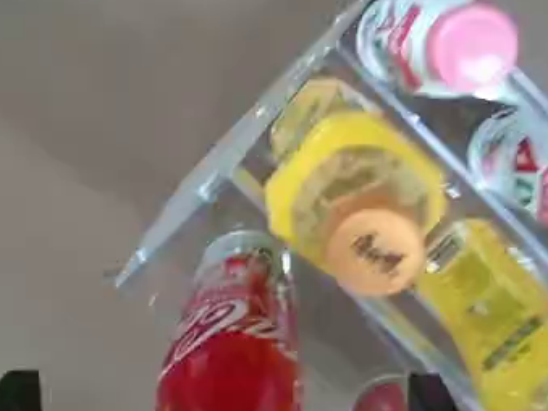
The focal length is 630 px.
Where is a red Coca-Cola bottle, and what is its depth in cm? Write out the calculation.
Position in the image: (228, 384)
Endpoints: (157, 393), (299, 397)
Apparent size = √((299 - 157)² + (397 - 393)²) = 142 px
Real size ≈ 4.0 cm
Depth = focal length · real size / apparent size = 630 · 4.0 / 142 = 17.7 cm
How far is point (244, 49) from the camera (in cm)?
48.1
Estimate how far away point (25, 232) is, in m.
0.522
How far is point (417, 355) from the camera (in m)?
0.336
